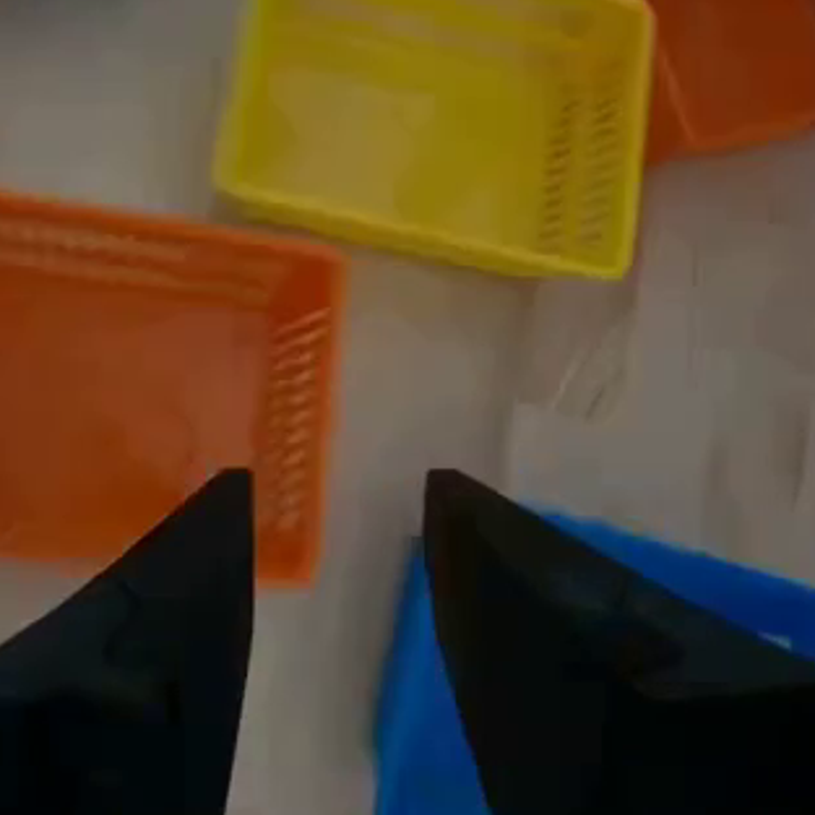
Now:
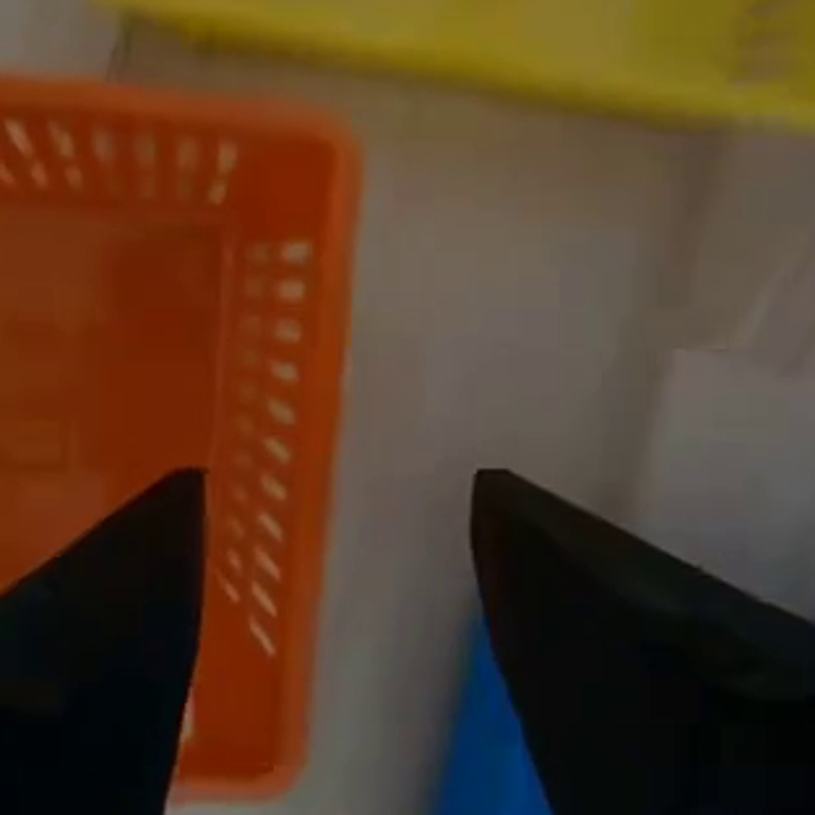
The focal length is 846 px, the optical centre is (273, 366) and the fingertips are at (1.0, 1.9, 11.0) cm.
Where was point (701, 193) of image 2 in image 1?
[527, 316]
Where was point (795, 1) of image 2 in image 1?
[564, 210]
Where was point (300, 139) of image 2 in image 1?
[317, 259]
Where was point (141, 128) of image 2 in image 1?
[235, 253]
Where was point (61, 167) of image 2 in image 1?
[193, 274]
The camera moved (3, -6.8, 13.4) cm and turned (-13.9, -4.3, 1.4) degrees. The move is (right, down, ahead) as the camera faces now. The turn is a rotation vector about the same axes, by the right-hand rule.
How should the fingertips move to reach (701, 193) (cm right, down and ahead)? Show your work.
In image 1: (527, 316)
Lens distortion: small
With the camera's turn undone = (527, 316) rotated by (13.9, 4.3, -1.4) degrees = (608, 91)
Shift in y = 91 - 193 = -102 px
Pixels from centre = 91 - 366 = -275 px
Depth = (focal length * move down - pixels from centre * move ahead) / shift = (846 * (-6.8) - (-275) * 13.4) / (-102) = (-5752.8 - (-3685)) / (-102) = -2067.8 / (-102) = 20.3 cm
Right of the camera = (x - centre x) * depth / focal length = (701 - 273) * 20.3 / 846 = 10.3 cm
Down from the camera = (y - centre y) * depth / focal length = (193 - 366) * 20.3 / 846 = -4.2 cm
Offset = (right, down, depth) - fingertips = (10.3, -4.2, 20.3) - (1.0, 1.9, 11.0) = (9.3, -6.1, 9.3) cm
If I closed now, would that point be between the fingertips? no
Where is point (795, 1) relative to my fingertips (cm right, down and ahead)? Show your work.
In image 1: (564, 210)
Lens distortion: small
With the camera's turn undone = (564, 210) rotated by (13.9, 4.3, -1.4) degrees = (658, -35)
Shift in x = 658 - 795 = -137 px
Pixels from centre = 658 - 273 = 385 px
Depth = (focal length * move right - pixels from centre * move ahead) / shift = (846 * 3 - 385 * 13.4) / (-137) = (2538 - 5159) / (-137) = -2621 / (-137) = 19.1 cm
Right of the camera ≈ 11.9 cm
Down from the camera ≈ -8.4 cm
Offset = (right, down, depth) - fingertips = (11.9, -8.4, 19.1) - (1.0, 1.9, 11.0) = (10.9, -10.3, 8.1) cm
If I closed now, would that point be between the fingertips? no
